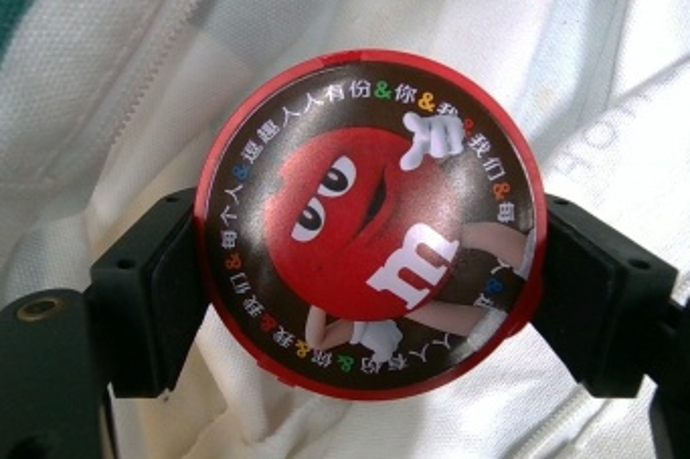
<question>Looking at this photo, what's the depth of the round red candy tin?</question>
<answer>7.2 cm.</answer>
<question>Measured side to side, is the round red candy tin larger than 2.7 cm? True or false?</question>
<answer>True.</answer>
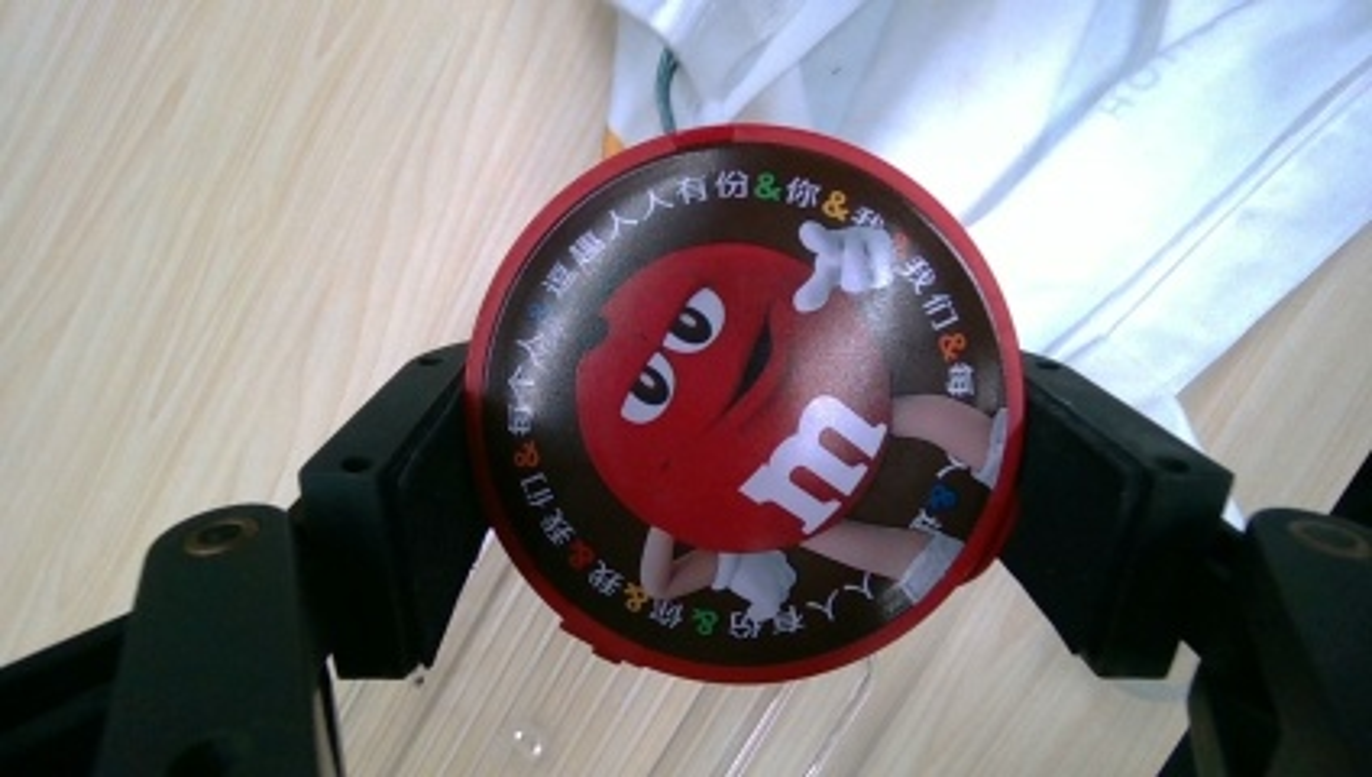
<question>Looking at this photo, what's the depth of the round red candy tin?</question>
<answer>7.2 cm.</answer>
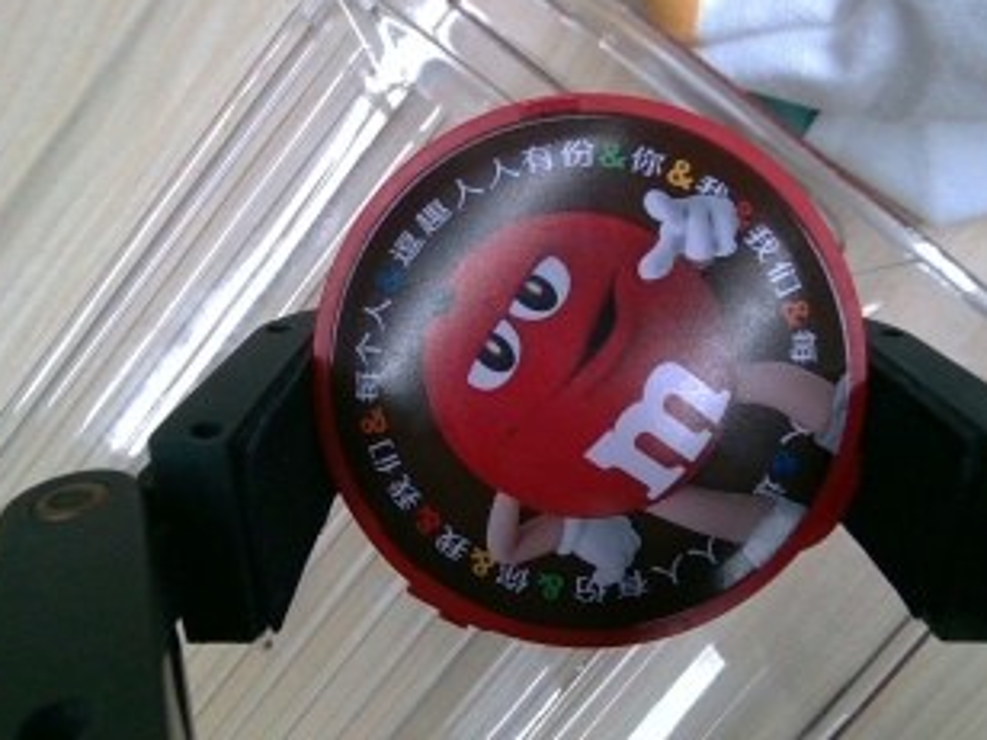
<question>Looking at this photo, what's the depth of the round red candy tin?</question>
<answer>7.3 cm.</answer>
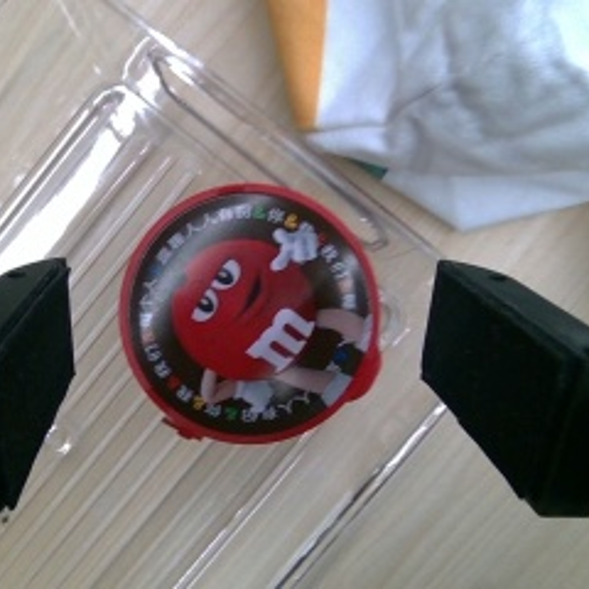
<question>Looking at this photo, what's the depth of the round red candy tin?</question>
<answer>12.9 cm.</answer>
